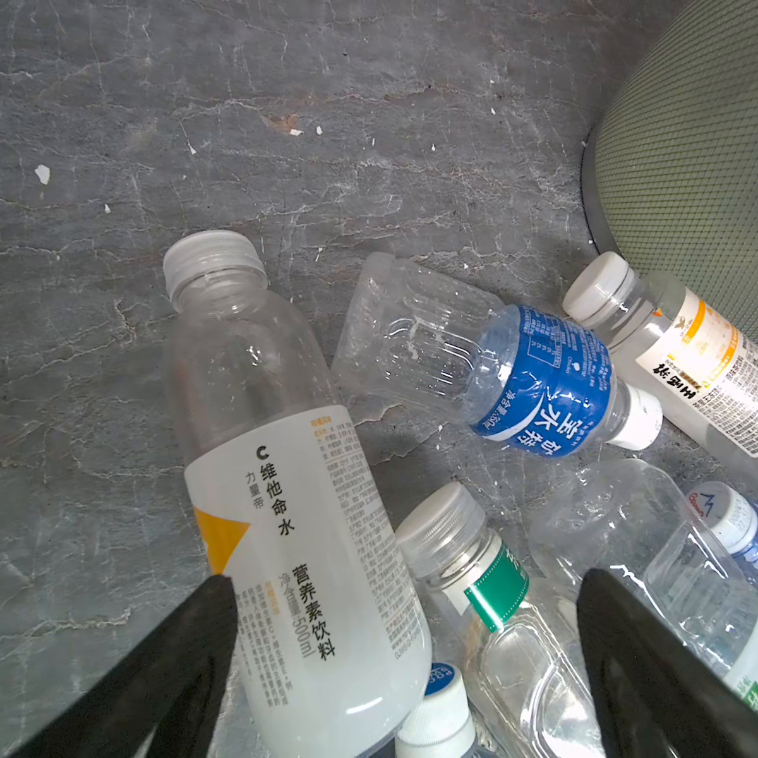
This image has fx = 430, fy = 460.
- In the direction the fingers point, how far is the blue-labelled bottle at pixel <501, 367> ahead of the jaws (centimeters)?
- 9.9 centimeters
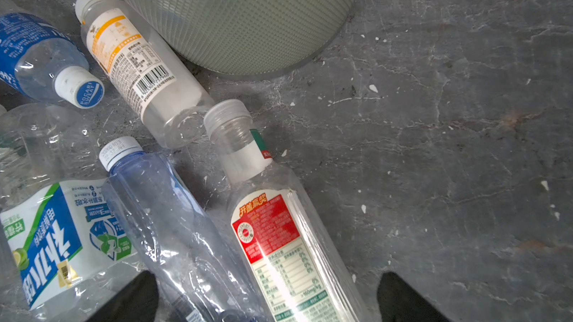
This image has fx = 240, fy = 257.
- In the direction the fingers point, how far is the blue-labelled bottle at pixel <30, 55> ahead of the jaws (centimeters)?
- 15.0 centimeters
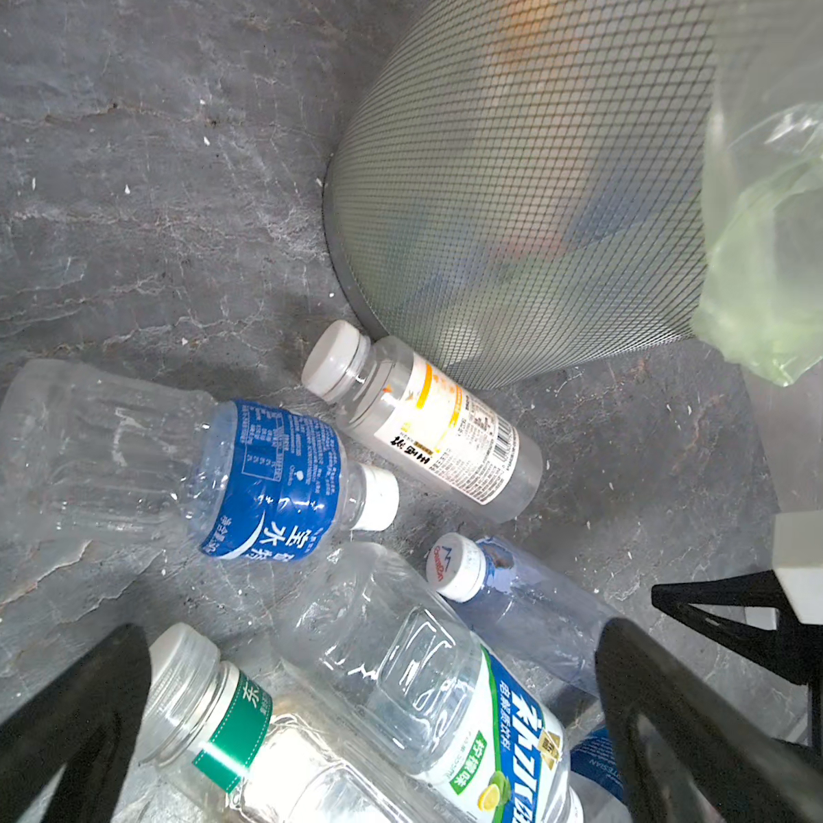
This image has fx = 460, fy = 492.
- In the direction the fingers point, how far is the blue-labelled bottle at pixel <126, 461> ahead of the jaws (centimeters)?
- 7.1 centimeters
